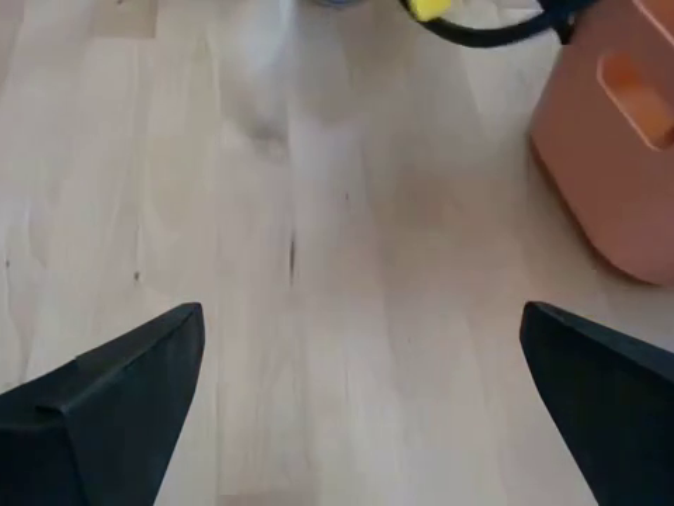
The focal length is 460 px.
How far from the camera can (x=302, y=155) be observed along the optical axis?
0.993 feet

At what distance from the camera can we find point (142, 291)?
25.0 cm

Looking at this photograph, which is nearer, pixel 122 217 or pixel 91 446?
pixel 91 446

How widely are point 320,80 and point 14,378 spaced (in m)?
0.266

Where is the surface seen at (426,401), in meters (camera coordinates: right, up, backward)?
(0.048, -0.079, -0.244)

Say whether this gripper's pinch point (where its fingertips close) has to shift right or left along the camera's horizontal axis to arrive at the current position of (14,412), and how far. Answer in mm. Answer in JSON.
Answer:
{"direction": "left", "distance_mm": 50}

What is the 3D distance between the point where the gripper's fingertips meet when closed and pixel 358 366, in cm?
14.4

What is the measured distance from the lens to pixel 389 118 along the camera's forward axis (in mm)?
325

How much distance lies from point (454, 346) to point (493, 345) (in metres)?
0.024

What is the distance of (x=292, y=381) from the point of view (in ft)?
0.785

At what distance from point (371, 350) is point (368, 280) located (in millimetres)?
42

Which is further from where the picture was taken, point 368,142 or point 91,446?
point 368,142

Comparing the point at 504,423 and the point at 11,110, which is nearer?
the point at 504,423

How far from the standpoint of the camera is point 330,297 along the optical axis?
0.859 feet

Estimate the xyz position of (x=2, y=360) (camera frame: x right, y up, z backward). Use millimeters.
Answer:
(-171, -55, -226)

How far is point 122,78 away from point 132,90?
0.014m

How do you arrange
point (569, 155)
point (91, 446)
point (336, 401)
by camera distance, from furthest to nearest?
point (569, 155)
point (336, 401)
point (91, 446)

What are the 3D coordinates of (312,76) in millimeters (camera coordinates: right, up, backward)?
(-18, 130, -334)

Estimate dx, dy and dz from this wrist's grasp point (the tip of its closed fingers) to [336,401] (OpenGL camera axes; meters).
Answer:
(-0.009, -0.059, -0.128)

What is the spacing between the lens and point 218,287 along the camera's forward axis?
0.257 meters

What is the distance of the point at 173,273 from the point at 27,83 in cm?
17.8

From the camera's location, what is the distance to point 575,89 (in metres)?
0.268

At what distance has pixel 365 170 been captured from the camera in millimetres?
303

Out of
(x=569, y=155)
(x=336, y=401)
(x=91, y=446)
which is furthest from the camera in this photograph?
(x=569, y=155)

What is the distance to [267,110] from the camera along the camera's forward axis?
316mm

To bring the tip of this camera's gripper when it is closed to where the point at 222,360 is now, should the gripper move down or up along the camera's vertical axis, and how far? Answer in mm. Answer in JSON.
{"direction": "down", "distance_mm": 39}

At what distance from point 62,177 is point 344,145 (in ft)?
0.591
